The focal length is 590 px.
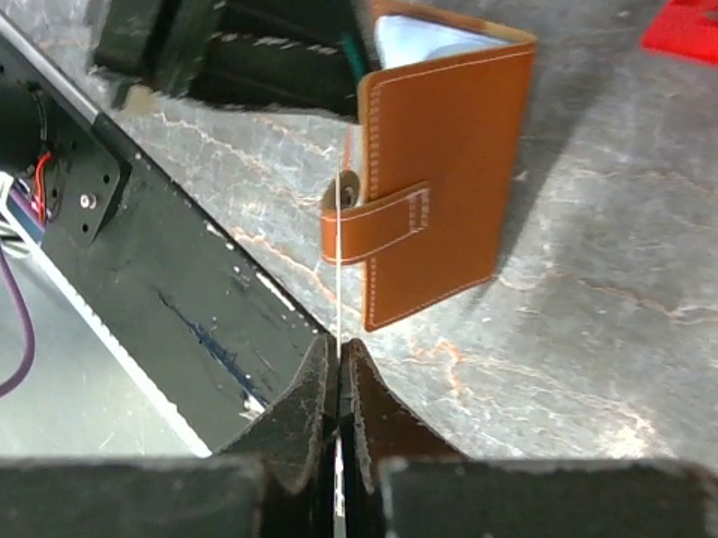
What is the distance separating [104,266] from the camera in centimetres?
39.7

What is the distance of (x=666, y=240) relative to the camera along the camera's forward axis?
236mm

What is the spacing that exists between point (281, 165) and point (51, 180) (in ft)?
0.640

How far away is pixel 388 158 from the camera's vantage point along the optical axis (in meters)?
0.196

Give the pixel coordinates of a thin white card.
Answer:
[339, 271]

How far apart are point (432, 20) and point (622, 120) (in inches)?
3.43

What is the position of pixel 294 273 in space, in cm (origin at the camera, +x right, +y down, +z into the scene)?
(-3.6, 0.3, 32.6)

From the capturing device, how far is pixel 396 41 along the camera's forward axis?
0.245 metres

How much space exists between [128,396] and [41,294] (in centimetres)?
11.3

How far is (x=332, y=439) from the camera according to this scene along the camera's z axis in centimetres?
8.6

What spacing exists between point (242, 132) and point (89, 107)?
13.7cm

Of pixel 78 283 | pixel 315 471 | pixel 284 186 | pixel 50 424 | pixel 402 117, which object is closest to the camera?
pixel 315 471

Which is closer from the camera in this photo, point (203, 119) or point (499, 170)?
point (499, 170)

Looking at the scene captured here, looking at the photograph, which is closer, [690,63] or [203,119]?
[690,63]

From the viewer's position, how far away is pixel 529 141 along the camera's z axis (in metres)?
0.259

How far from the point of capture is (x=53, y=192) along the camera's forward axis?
413 mm

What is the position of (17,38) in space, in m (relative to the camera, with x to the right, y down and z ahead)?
(-0.253, -0.171, 0.429)

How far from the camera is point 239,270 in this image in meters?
0.344
